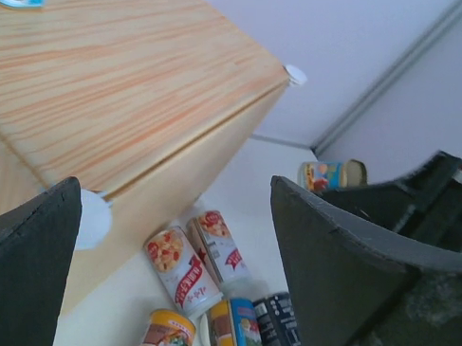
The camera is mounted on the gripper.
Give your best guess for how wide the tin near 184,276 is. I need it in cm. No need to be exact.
~6 cm
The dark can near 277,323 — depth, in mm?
~522 mm
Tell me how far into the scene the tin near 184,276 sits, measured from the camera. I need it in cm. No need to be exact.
~51 cm
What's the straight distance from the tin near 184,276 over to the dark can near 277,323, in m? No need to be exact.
~0.15 m
